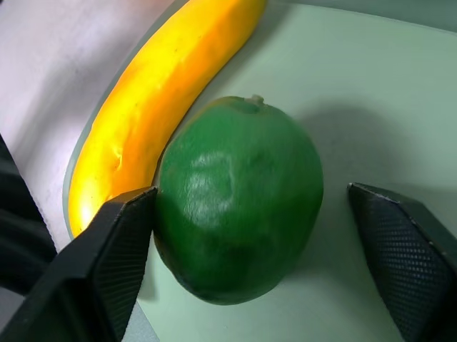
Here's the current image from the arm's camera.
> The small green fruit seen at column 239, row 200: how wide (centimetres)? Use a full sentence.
Width-wise, the small green fruit seen at column 239, row 200 comes in at 5.2 centimetres.
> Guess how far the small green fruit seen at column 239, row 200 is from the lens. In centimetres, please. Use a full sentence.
The estimated depth of the small green fruit seen at column 239, row 200 from the camera is 7.1 centimetres.
